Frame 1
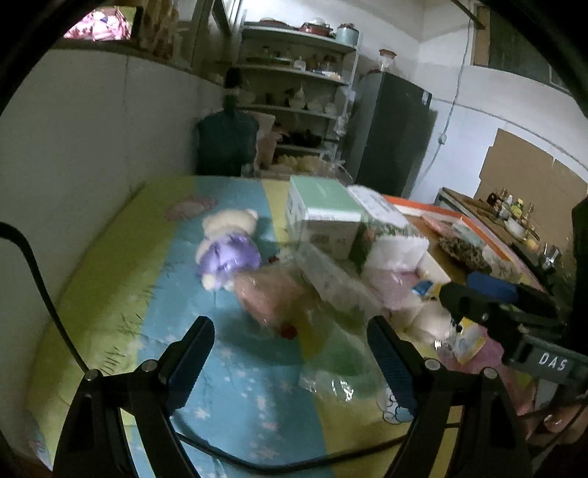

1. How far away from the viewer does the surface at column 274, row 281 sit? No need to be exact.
6 inches
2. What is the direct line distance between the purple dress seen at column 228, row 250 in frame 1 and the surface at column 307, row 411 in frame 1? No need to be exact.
6 inches
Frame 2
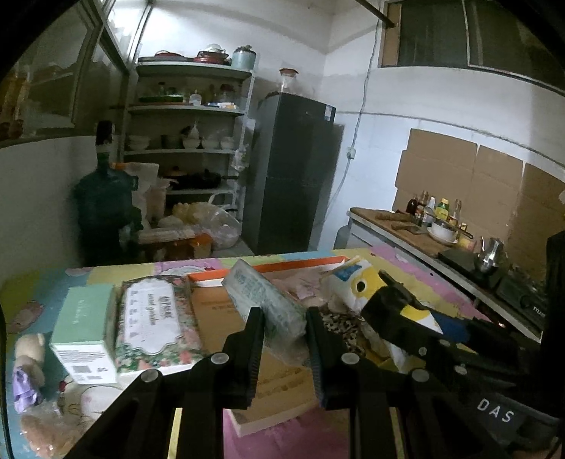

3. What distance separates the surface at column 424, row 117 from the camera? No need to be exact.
51 inches
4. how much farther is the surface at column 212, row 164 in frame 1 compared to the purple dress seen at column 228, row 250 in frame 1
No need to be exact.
26 inches
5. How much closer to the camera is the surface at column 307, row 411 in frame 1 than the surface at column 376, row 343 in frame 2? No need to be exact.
5 inches
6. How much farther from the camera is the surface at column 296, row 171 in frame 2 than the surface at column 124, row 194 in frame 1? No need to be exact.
65 inches
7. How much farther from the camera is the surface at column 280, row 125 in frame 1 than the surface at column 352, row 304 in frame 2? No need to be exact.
66 inches
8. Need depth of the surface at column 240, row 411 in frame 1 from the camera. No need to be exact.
5 inches
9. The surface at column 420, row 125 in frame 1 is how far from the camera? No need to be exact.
62 inches
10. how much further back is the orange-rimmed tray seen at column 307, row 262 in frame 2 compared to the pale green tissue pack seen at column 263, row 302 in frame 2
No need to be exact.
11 inches
